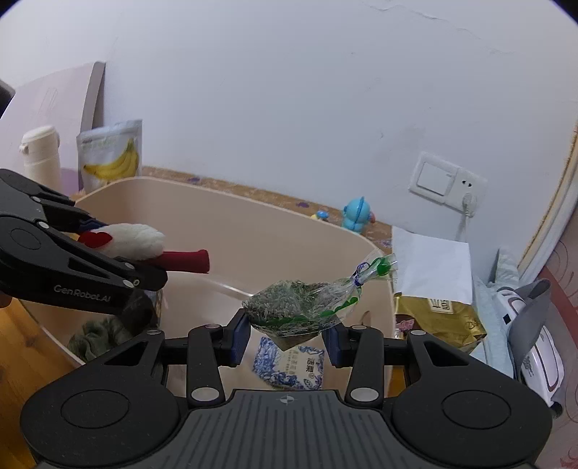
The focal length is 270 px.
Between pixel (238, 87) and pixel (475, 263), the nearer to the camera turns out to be pixel (238, 87).
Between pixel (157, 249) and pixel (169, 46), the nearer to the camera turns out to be pixel (157, 249).
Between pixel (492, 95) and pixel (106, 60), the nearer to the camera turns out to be pixel (492, 95).
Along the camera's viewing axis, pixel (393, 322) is 0.159 m out.
